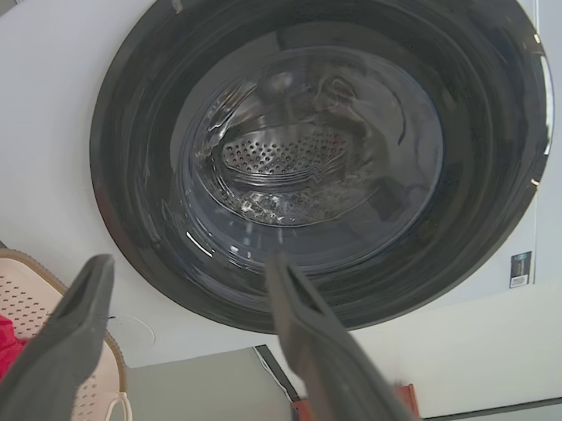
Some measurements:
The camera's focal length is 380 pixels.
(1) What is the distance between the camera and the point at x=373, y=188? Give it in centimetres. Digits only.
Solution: 51.1
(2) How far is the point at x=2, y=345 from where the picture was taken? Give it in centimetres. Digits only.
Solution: 43.3
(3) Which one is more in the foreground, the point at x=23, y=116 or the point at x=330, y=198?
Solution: point at x=23, y=116
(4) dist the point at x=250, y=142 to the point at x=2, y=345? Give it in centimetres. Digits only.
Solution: 42.8
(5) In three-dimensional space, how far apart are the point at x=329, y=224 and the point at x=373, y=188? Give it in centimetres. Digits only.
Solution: 7.6
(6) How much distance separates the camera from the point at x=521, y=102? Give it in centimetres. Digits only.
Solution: 39.6
